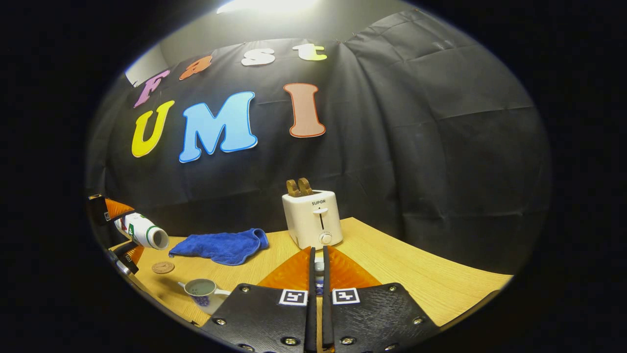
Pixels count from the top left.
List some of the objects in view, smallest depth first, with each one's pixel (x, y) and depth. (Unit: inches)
1. white toaster: [312, 220]; 14.8 in
2. blue cloth: [225, 248]; 15.0 in
3. colorful letter: [233, 116]; 21.6 in
4. colorful letter: [306, 123]; 25.4 in

